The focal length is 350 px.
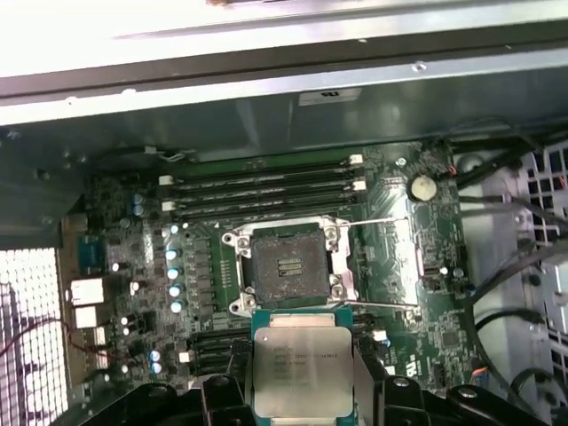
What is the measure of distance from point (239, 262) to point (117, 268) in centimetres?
9.3

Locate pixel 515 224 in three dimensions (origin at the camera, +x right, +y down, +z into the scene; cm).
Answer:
(20.0, 0.7, 30.0)

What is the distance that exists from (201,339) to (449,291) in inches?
7.97

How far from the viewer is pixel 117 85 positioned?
0.137m

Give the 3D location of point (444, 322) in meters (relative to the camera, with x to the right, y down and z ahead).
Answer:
(0.131, 0.085, 0.282)

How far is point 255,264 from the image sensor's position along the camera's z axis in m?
0.279

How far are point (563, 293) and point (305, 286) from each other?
164mm

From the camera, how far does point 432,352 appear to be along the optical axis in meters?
0.281

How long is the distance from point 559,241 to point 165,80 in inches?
9.50

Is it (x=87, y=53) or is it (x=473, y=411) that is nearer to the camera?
(x=473, y=411)

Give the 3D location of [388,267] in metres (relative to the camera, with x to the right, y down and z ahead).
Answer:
(0.085, 0.041, 0.283)

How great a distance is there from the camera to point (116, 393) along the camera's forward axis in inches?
10.87

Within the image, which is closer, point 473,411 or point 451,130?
point 473,411

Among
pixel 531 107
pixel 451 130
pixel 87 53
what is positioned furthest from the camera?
pixel 87 53

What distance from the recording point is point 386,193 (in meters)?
0.286

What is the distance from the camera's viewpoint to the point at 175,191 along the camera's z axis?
0.898 ft

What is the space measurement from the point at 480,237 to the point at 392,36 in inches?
8.81

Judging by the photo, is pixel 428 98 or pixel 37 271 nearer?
pixel 428 98

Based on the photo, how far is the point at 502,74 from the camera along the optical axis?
5.53 inches

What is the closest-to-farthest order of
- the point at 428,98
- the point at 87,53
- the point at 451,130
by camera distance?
the point at 428,98 → the point at 451,130 → the point at 87,53

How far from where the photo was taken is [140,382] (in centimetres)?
27.8

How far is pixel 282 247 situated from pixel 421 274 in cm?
11.4

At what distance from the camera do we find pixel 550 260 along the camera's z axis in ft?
0.691
